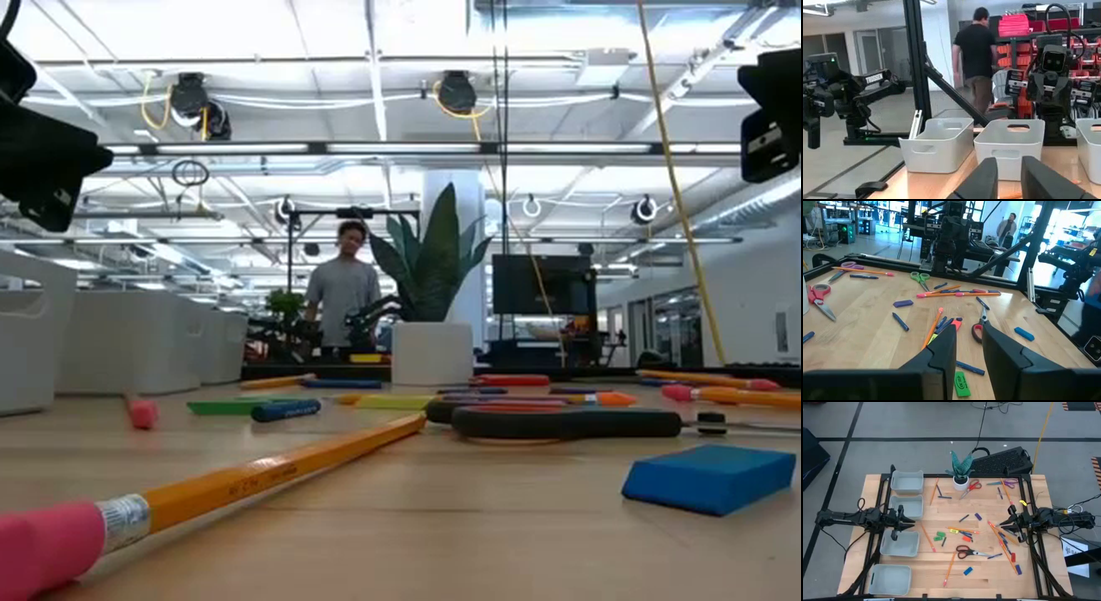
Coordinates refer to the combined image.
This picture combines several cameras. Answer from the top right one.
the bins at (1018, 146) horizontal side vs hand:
right
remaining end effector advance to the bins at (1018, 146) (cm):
39
